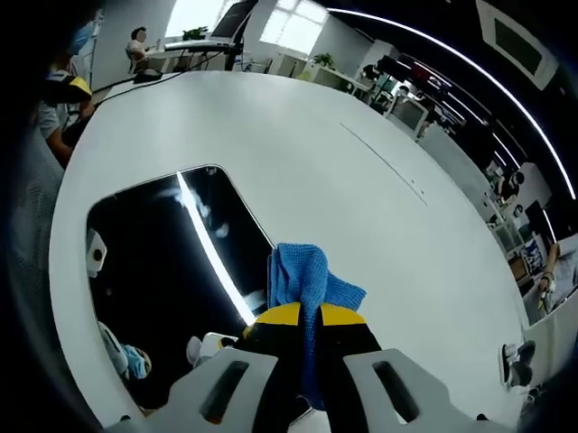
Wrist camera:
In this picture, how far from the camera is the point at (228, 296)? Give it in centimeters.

11.3 centimeters from the camera.

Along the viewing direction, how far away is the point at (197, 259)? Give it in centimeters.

The point at (197, 259) sits about 12.0 centimeters away.

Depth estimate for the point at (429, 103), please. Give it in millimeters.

It's 1564 millimeters away.

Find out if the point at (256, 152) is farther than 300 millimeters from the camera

no

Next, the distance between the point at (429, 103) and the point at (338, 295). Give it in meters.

2.537 meters or so.

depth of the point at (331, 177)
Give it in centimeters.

25.3 centimeters from the camera.

